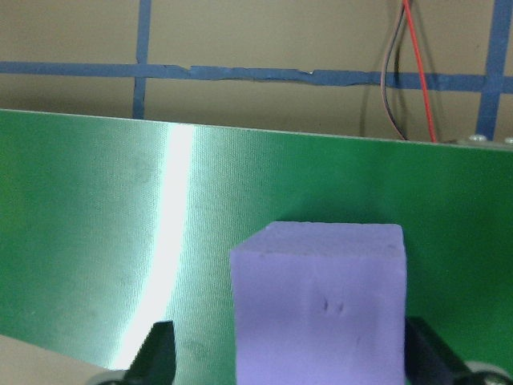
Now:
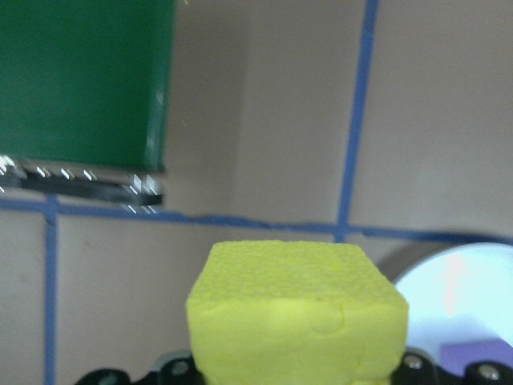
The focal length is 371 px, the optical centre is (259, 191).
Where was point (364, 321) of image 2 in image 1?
moved
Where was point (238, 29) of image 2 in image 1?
out of view
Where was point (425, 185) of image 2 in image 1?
out of view
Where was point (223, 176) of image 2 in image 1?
out of view
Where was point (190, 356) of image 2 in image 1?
on the gripper
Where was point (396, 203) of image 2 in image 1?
out of view
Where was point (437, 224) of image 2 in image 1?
out of view
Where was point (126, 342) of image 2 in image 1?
out of view
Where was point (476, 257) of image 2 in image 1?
out of view
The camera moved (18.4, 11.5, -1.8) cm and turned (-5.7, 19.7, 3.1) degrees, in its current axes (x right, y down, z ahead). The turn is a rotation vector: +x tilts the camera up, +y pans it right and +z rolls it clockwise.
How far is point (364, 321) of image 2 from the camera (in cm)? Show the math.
Same point in image 1: it moved, so can't triangulate
Depth ≈ 10.3 cm
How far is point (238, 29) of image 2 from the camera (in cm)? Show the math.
Same point in image 1: out of view, so can't triangulate
Depth ≈ 28.3 cm
